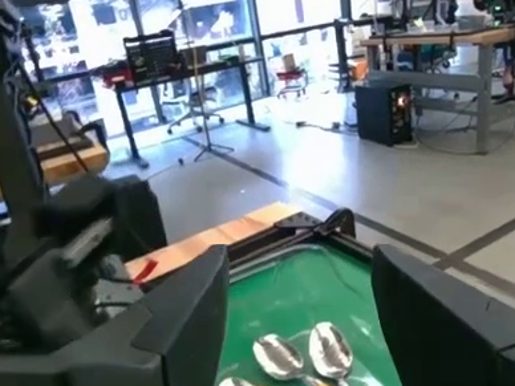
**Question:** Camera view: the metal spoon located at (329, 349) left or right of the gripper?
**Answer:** right

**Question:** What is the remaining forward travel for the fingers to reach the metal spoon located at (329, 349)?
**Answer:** 10.6 inches

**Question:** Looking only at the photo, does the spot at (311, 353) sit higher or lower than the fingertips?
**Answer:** lower

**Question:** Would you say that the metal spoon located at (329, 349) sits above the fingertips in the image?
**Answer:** no

